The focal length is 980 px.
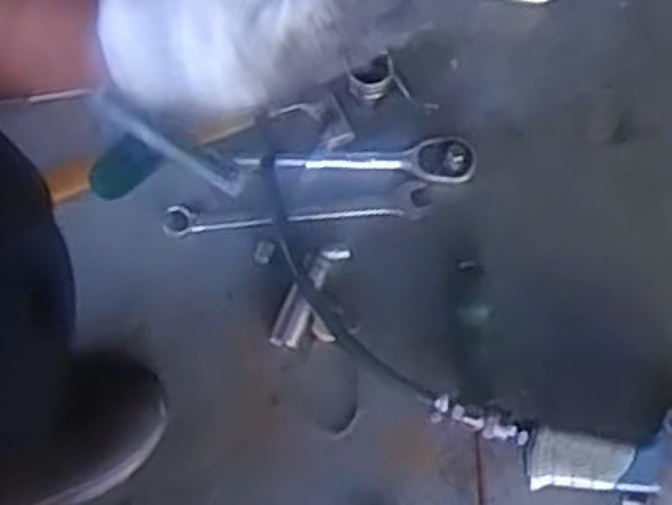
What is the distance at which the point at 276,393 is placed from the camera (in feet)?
2.58

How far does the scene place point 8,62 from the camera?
1.352 ft

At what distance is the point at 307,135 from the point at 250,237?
108mm

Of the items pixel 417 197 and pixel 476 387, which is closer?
pixel 476 387

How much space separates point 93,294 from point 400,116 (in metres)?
0.31

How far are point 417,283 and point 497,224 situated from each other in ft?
0.28

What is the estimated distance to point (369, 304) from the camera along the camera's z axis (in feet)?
2.61

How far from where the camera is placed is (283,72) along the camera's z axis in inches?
14.12

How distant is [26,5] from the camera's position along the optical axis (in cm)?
40.3

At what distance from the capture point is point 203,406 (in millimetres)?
788

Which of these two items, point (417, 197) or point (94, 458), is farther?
point (417, 197)

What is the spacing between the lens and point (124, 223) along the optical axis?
33.43 inches

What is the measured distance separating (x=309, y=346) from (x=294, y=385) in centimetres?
3.3

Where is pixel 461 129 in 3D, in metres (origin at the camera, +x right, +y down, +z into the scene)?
(0.112, -0.110, 0.867)

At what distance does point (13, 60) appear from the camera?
412 millimetres

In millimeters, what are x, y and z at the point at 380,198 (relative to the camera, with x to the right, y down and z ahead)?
(38, -46, 840)

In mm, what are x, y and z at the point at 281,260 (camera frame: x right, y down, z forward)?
(-45, 7, 814)

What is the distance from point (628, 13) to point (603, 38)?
0.121 feet

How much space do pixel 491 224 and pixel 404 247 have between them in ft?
0.25

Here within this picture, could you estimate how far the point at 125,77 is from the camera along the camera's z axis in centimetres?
38.6
